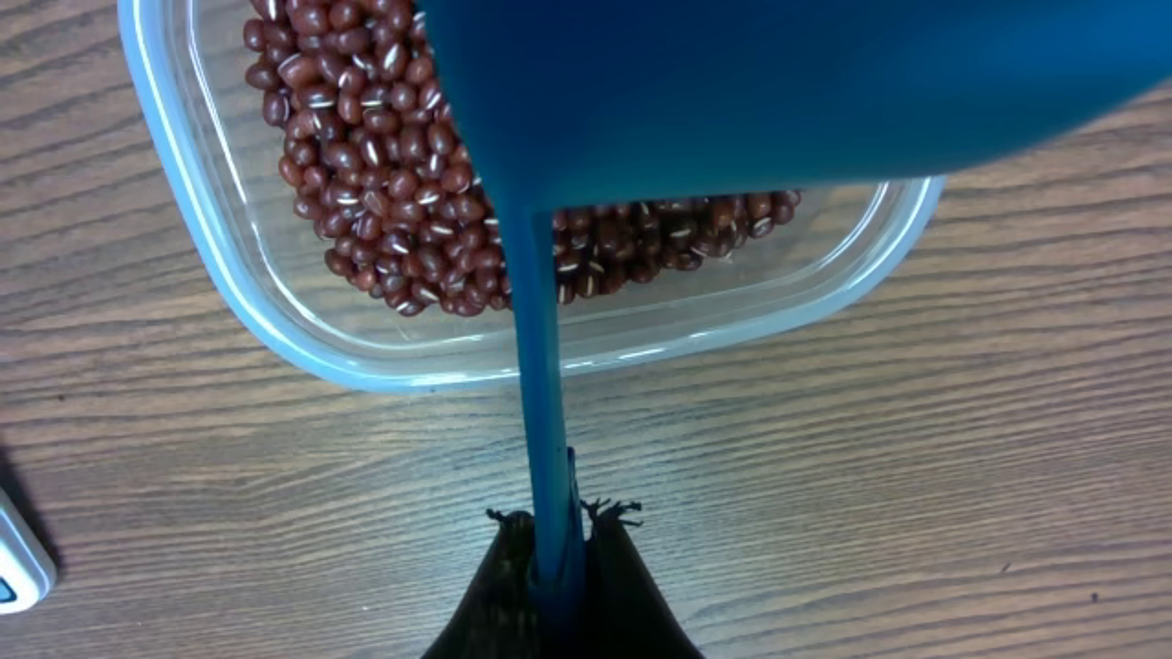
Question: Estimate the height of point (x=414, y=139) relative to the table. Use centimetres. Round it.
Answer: Around 6cm

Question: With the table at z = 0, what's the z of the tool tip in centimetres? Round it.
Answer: Around 12cm

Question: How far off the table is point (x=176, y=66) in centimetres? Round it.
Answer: Around 7cm

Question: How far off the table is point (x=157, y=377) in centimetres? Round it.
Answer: Around 0cm

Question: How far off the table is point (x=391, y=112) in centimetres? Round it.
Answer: Around 6cm

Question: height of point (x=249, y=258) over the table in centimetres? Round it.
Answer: Around 7cm

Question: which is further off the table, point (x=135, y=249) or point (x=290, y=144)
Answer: Point (x=290, y=144)

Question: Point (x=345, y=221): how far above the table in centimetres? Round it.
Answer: Around 5cm

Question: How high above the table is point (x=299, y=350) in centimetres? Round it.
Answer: Around 7cm

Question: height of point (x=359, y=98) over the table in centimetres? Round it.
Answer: Around 6cm

